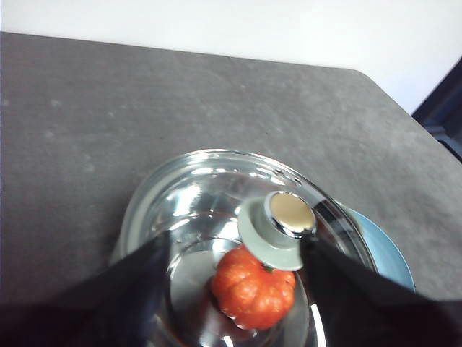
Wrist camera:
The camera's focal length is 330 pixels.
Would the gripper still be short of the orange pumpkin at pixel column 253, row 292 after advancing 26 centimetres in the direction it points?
No.
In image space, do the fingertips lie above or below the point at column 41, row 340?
Above.
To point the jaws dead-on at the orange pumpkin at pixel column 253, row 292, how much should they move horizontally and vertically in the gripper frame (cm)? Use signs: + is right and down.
(1.5, 13.3)
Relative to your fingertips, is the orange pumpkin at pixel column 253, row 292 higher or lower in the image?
Lower.
